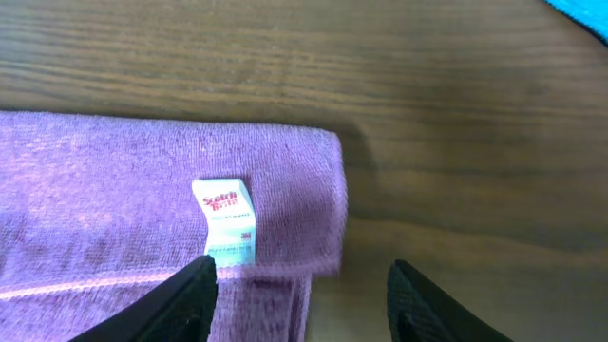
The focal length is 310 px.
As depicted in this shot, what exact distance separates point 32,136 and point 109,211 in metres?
0.05

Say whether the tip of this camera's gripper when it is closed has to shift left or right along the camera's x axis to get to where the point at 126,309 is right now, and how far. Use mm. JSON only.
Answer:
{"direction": "left", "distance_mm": 35}

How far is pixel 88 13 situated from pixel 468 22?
0.23 meters

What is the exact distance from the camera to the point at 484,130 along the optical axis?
0.538ft

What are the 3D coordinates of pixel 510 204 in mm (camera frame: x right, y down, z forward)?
(105, 18, 153)

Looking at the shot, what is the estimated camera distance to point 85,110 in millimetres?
171

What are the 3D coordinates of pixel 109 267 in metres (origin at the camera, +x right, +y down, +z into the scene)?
(-0.077, 0.039, 0.122)

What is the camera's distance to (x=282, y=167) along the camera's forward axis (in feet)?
0.41

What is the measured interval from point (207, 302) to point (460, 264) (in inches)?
4.64

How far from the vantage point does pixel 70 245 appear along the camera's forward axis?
5.05 inches

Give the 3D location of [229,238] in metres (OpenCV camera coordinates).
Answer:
(-0.028, 0.027, 0.121)

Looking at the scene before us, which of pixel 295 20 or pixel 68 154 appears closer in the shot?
pixel 68 154

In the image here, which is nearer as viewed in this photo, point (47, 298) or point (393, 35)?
point (47, 298)

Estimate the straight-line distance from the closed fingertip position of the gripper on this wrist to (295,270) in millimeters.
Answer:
22

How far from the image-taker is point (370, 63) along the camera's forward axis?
176 mm

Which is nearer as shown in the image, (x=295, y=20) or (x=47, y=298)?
(x=47, y=298)

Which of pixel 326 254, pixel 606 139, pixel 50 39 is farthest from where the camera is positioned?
pixel 50 39

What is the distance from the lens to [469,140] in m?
0.16

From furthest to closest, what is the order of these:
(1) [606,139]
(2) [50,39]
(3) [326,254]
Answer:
(2) [50,39] → (1) [606,139] → (3) [326,254]

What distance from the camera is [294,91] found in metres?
0.17

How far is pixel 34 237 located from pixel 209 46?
0.13 meters

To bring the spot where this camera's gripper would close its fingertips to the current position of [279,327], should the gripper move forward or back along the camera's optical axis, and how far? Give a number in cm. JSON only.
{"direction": "forward", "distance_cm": 3.0}

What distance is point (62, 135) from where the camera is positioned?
0.13m

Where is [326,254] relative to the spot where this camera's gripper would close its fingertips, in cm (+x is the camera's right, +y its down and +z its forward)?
(1.0, -0.3, 2.2)

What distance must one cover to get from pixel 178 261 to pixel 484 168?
0.499 ft

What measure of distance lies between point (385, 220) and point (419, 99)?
0.07 meters

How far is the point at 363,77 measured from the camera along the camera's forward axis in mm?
174
